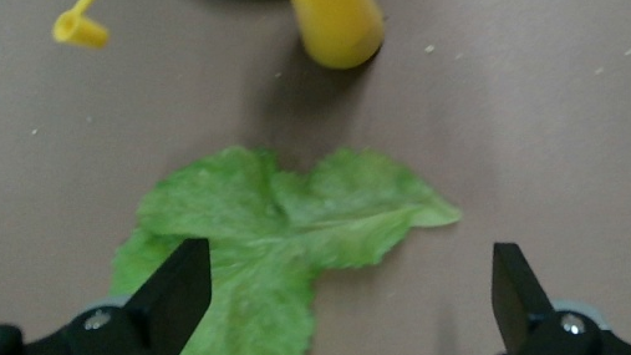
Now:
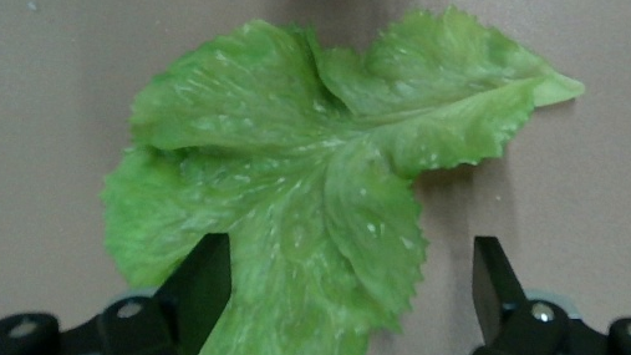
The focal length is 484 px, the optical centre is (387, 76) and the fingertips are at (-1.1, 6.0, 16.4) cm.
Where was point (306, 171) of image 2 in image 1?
[253, 259]
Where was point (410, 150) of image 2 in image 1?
[318, 252]
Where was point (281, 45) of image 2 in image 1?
[247, 167]
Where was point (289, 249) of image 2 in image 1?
[233, 317]
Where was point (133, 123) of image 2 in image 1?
[138, 214]
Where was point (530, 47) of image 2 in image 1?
[428, 180]
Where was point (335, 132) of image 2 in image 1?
[278, 232]
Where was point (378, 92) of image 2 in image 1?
[311, 206]
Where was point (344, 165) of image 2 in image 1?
[274, 258]
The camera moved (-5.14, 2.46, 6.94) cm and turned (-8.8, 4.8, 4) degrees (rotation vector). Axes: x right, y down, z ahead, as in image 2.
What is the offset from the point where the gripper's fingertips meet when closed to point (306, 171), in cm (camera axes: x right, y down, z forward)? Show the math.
Match in image 1: (253, 259)
Lens distortion: small
Without the rotation = (253, 259) rotated by (8.8, -4.8, -4) degrees = (226, 192)
Parallax in x = 226 - 306 = -80 px
Pixels from centre = 226 - 387 = -161 px
Depth = (focal length * move right - pixels from centre * move ahead) / parallax = (484 * (-5.14) - (-161) * 6.94) / (-80) = (-2487.76 - (-1117.34)) / (-80) = -1370.42 / (-80) = 17.1 cm
Right of the camera = (x - centre x) * depth / focal length = (306 - 387) * 17.1 / 484 = -2.9 cm
Down from the camera = (y - centre y) * depth / focal length = (171 - 76) * 17.1 / 484 = 3.4 cm
Offset = (right, down, depth) - fingertips = (-2.9, 3.4, 17.1) - (-1.1, 6.0, 16.4) = (-1.8, -2.6, 0.7) cm
Would closing now pinch that exact spot? no
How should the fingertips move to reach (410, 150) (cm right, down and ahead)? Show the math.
Match in image 1: (318, 252)
Lens distortion: small
Without the rotation = (318, 252) rotated by (8.8, -4.8, -4) degrees = (290, 179)
Parallax in x = 290 - 410 = -120 px
Pixels from centre = 290 - 387 = -97 px
Depth = (focal length * move right - pixels from centre * move ahead) / parallax = (484 * (-5.14) - (-97) * 6.94) / (-120) = (-2487.76 - (-673.18)) / (-120) = -1814.58 / (-120) = 15.1 cm
Right of the camera = (x - centre x) * depth / focal length = (410 - 387) * 15.1 / 484 = 0.7 cm
Down from the camera = (y - centre y) * depth / focal length = (150 - 76) * 15.1 / 484 = 2.3 cm
Offset = (right, down, depth) - fingertips = (0.7, 2.3, 15.1) - (-1.1, 6.0, 16.4) = (1.8, -3.7, -1.3) cm
Would closing now pinch that exact spot? no
